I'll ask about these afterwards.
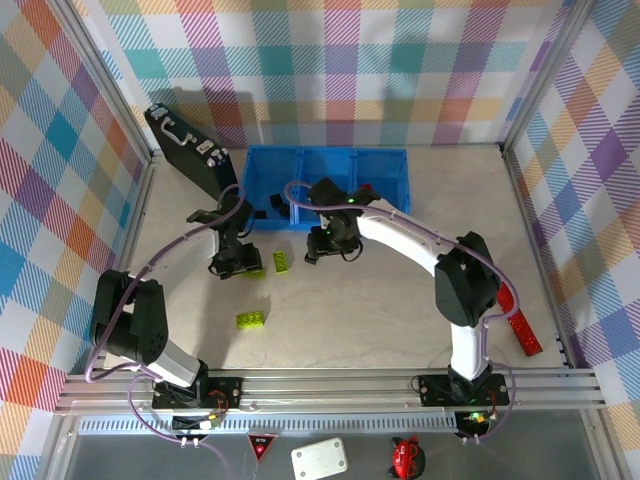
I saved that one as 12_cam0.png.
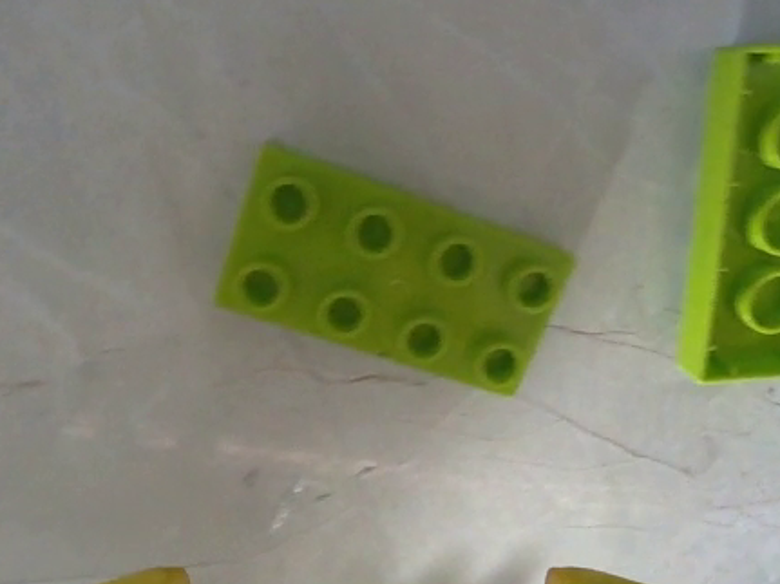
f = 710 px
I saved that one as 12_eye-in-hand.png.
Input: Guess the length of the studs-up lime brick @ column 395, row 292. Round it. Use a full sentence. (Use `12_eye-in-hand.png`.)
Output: In the real world, the longest dimension of the studs-up lime brick @ column 395, row 292 is about 6cm.
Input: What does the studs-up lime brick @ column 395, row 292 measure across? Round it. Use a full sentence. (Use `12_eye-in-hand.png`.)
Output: The studs-up lime brick @ column 395, row 292 measures 3cm across.
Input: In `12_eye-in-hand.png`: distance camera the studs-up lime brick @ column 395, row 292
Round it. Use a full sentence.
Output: The studs-up lime brick @ column 395, row 292 is at a depth of 13cm.
